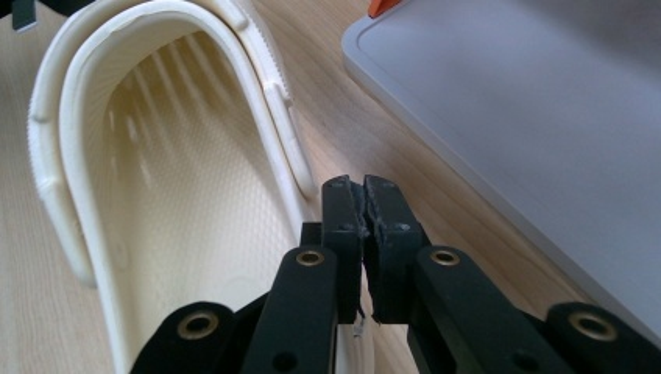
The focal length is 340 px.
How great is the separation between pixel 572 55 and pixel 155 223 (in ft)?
0.79

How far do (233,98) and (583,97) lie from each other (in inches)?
7.23

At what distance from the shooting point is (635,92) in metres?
0.16

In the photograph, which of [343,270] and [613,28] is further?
[613,28]

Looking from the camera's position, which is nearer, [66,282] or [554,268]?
[554,268]

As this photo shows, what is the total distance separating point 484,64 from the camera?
7.41 inches

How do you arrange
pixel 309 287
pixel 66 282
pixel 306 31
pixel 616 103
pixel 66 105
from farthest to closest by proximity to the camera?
pixel 306 31
pixel 66 282
pixel 616 103
pixel 66 105
pixel 309 287

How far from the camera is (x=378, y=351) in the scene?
0.14 meters

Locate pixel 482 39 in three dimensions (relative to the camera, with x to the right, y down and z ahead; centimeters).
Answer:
(8.9, -8.6, 19.6)

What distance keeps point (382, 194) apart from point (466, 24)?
0.16 meters

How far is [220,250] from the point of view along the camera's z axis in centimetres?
16.9

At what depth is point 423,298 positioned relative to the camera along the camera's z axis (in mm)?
67

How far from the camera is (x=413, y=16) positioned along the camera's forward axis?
0.21 metres

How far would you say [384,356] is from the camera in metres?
0.14

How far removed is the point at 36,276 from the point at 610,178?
29.5 cm

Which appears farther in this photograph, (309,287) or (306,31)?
(306,31)

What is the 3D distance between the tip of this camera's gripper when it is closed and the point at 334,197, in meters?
0.02

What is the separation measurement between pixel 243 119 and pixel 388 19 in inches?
4.42

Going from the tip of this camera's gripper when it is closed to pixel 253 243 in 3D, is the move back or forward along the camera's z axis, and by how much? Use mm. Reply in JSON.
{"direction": "forward", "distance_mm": 55}

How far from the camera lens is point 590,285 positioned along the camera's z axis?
136 millimetres

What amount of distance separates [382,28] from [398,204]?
163 millimetres

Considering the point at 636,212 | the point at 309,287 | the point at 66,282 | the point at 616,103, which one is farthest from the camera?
the point at 66,282

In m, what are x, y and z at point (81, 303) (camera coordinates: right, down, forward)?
(-0.130, 0.061, 0.177)

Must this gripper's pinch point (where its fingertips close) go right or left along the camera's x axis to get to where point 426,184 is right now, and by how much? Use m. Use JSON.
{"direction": "right", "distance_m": 0.040}

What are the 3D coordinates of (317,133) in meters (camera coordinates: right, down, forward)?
(-0.007, -0.031, 0.197)

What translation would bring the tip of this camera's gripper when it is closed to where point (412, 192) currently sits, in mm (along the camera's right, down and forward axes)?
(33, -4, 59)

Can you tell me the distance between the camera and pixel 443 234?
16.0 cm
